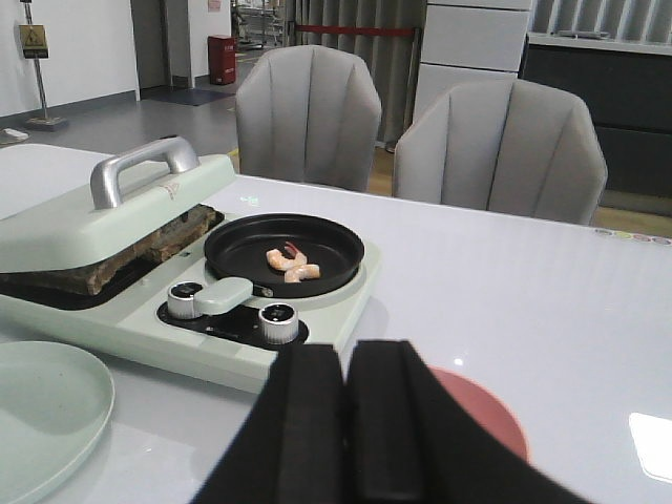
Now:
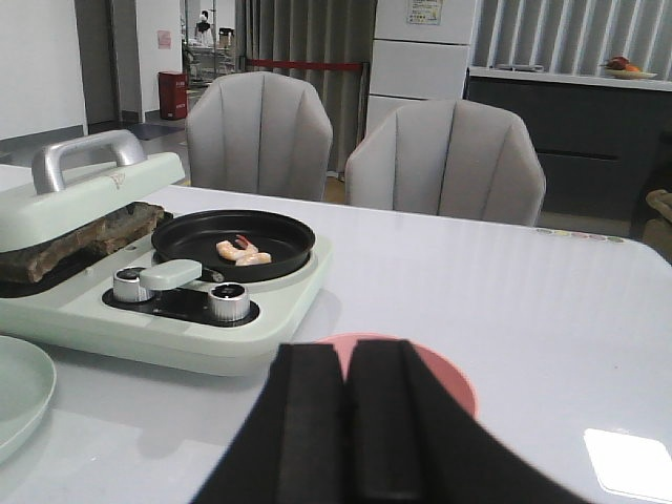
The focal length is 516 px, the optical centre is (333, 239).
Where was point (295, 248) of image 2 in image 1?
[343, 255]
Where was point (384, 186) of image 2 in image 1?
[434, 171]
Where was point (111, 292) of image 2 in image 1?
[166, 307]
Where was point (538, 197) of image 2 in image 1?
[598, 188]
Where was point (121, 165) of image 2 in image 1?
[175, 172]
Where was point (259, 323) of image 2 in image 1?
hidden
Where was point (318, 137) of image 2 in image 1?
[367, 114]
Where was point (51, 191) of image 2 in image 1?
[110, 207]
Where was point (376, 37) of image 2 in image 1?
[429, 2]
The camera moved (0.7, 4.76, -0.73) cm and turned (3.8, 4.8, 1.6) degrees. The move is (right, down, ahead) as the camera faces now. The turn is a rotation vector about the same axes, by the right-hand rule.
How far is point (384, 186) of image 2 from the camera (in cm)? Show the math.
Match in image 1: (434, 171)
Lens distortion: small
Corrected for the turn = (434, 171) rotated by (-3.8, -4.8, -1.6) degrees = (388, 204)
Disparity in y = 204 − 186 = 18 px
Pixels from centre = 204 − 239 = -35 px
Depth = (focal length × move down − pixels from centre × move ahead) / disparity = (516 × 4.76 − (-35) × (-0.73)) / 18 = (2456.16 − 25.55) / 18 = 2430.61 / 18 = 135.0 cm
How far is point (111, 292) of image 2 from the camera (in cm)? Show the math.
Match in image 1: (166, 307)
Lens distortion: small
Corrected for the turn = (166, 307) rotated by (-3.8, -4.8, -1.6) degrees = (117, 350)
Disparity in y = 350 − 292 = 58 px
Pixels from centre = 350 − 239 = 111 px
Depth = (focal length × move down − pixels from centre × move ahead) / disparity = (516 × 4.76 − 111 × (-0.73)) / 58 = (2456.16 − (-81.03)) / 58 = 2537.19 / 58 = 43.7 cm
